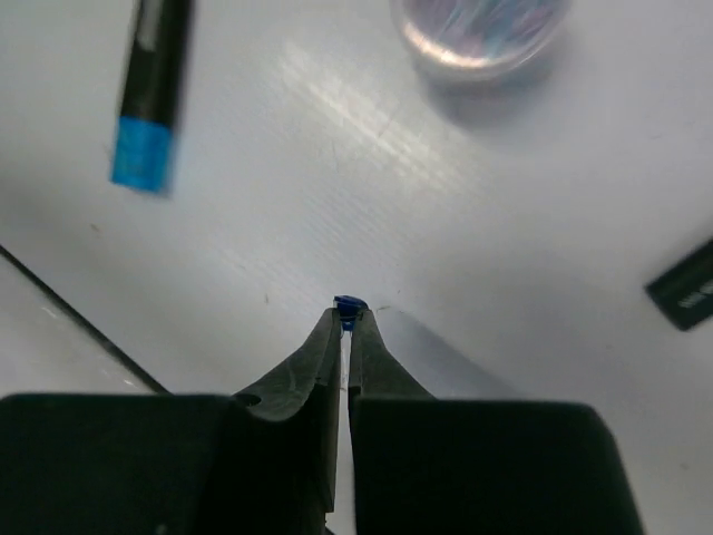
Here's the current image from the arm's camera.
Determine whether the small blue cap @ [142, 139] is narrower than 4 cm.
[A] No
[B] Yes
[B]
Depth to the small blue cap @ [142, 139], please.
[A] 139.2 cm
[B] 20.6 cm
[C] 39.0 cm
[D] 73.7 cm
[B]
